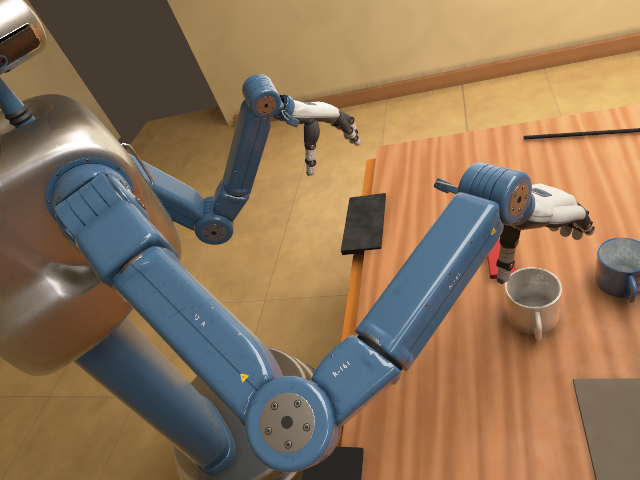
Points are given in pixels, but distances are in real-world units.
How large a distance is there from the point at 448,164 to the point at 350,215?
0.36m

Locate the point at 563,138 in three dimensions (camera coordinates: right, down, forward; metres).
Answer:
(0.747, -0.311, 1.444)

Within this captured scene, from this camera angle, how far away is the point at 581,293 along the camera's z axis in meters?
1.06

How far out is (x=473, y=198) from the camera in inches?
26.40

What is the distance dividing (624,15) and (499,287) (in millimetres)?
2660

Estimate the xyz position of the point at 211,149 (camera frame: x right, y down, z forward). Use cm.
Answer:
(-84.5, -70.5, 366.9)

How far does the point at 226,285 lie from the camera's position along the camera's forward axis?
2517mm

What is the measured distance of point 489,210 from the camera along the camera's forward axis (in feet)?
2.12

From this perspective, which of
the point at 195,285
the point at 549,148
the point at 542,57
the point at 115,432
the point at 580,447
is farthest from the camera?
the point at 542,57

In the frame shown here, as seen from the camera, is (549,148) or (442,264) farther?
(549,148)

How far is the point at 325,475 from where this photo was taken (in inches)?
36.83

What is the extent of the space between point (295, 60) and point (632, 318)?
2.91 m

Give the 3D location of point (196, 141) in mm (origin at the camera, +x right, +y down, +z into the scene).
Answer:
(-1008, -804, 3845)

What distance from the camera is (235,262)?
8.625 feet

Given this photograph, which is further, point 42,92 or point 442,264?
point 42,92

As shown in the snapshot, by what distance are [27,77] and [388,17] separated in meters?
2.66

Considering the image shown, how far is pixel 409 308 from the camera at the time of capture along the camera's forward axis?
2.021 ft

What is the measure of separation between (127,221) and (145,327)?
1919 millimetres

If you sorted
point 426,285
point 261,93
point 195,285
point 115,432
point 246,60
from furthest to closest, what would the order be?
point 246,60 > point 115,432 > point 261,93 > point 195,285 > point 426,285

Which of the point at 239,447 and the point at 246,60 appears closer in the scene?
the point at 239,447

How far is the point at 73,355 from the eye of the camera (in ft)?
3.07

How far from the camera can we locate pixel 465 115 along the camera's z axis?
297.6 cm

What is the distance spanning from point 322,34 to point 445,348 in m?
2.72
